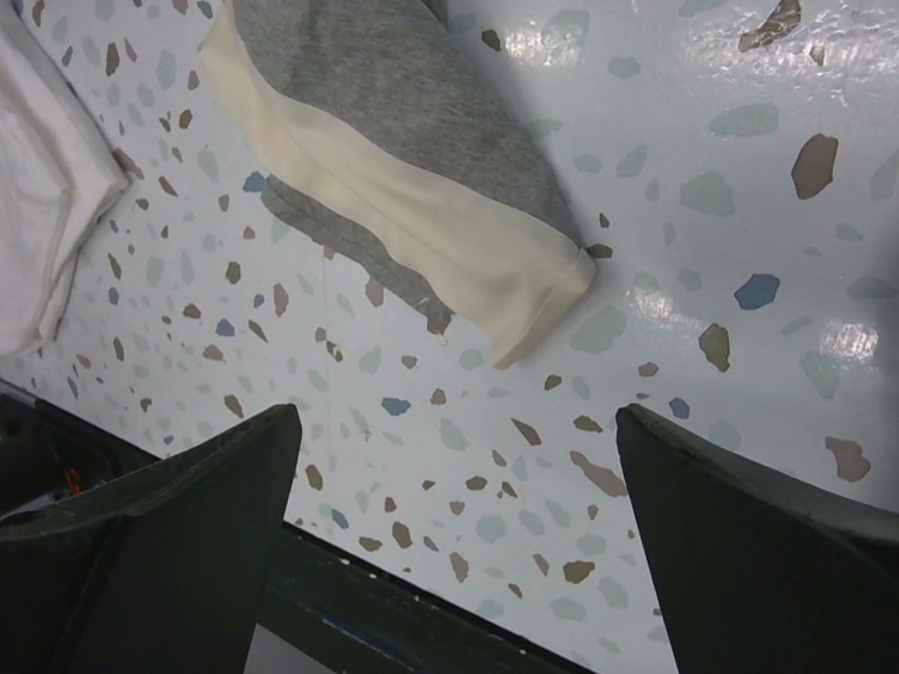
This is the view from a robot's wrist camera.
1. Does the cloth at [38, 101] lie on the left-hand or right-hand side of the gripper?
Left.
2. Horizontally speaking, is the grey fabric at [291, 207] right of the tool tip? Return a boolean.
False
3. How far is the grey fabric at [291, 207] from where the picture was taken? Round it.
27cm.
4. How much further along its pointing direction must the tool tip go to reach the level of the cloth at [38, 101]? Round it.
29cm.
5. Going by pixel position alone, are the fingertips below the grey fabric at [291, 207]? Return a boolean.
True.
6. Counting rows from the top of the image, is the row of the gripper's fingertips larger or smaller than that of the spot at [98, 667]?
Smaller.
